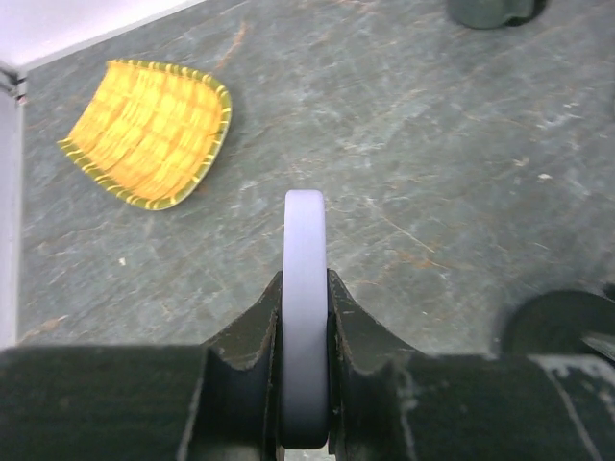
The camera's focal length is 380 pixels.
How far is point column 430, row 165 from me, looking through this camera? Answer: Maybe 37.1 cm.
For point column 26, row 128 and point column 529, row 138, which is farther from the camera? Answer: That would be point column 26, row 128.
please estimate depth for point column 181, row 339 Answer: I'd estimate 39.3 cm.
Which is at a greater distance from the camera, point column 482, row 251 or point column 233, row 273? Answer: Point column 233, row 273, it's more distant.
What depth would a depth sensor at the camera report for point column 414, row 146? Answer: 38.0 cm, roughly.
